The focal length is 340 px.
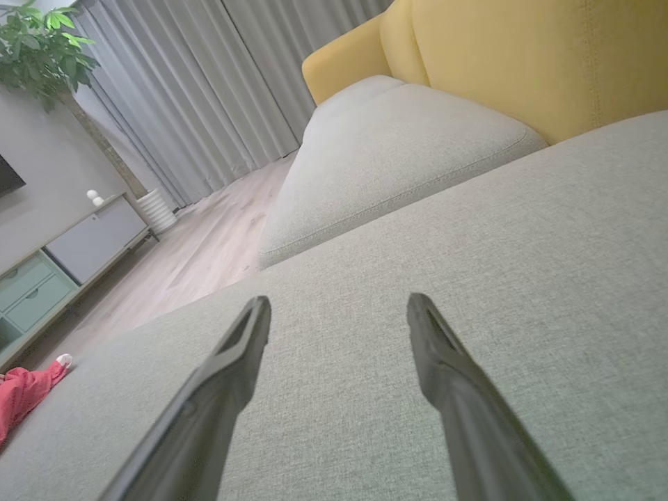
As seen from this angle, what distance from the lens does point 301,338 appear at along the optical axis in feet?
0.923

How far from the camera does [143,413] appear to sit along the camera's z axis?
29.5 cm

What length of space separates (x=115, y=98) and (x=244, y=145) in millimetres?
1338

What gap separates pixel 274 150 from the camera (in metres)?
3.735

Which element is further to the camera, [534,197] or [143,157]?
[143,157]

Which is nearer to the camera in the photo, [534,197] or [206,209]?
[534,197]

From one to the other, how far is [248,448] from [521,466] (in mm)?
203

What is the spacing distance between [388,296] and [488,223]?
0.379 ft

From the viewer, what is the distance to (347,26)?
3.221 metres

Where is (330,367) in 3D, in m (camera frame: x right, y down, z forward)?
(-0.003, 0.084, 0.240)

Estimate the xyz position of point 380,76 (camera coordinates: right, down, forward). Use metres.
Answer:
(0.289, -1.067, 2.191)

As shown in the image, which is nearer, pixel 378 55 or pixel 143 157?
pixel 378 55

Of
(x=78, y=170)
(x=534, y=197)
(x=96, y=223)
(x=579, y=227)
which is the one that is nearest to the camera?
(x=579, y=227)

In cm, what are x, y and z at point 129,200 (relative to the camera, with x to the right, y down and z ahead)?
(-170.9, -41.4, 289.6)

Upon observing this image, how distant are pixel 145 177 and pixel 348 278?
13.033 feet

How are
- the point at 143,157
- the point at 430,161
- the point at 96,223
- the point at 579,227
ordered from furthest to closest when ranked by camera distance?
the point at 143,157 → the point at 96,223 → the point at 430,161 → the point at 579,227

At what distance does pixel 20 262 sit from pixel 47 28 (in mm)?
1953

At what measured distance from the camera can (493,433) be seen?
0.203 feet

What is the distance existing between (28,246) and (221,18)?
2490mm

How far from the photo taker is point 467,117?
697 millimetres

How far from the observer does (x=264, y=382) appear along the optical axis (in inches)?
10.11

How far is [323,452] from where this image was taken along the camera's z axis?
0.623 feet

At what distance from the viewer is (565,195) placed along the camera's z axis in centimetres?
29.6
